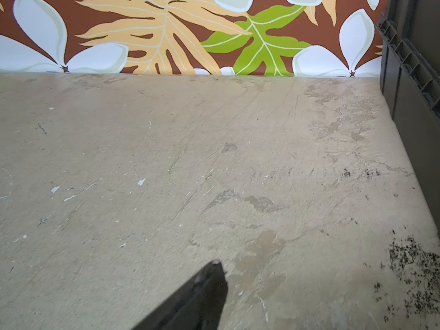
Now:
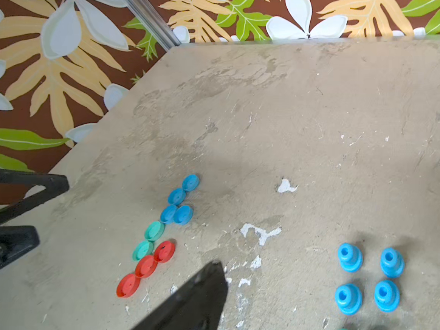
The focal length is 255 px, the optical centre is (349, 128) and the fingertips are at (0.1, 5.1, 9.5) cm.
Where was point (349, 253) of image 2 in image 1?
out of view
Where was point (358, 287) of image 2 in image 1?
out of view
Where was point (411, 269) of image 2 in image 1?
out of view
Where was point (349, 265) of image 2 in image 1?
out of view
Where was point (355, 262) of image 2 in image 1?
out of view
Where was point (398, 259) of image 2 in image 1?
out of view
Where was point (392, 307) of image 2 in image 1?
out of view
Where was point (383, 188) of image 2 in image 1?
[104, 259]
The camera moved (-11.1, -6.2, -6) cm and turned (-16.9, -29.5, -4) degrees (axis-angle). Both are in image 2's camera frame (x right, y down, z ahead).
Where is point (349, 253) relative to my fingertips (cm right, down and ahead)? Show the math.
In image 1: out of view, so can't triangulate
Depth ≈ 26.9 cm
Right of the camera ≈ 0.0 cm
Down from the camera ≈ 12.3 cm
From the fingertips = (right, down, depth) - fingertips = (0.0, 12.3, 26.9) - (0.1, 5.1, 9.5) = (-0.1, 7.2, 17.4) cm
Between the fingers? no
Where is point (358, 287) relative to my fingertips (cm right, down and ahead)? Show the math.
In image 1: out of view, so can't triangulate
Depth ≈ 27.4 cm
Right of the camera ≈ 1.0 cm
Down from the camera ≈ 16.0 cm
From the fingertips = (right, down, depth) - fingertips = (1.0, 16.0, 27.4) - (0.1, 5.1, 9.5) = (0.9, 10.9, 17.9) cm
Between the fingers? no
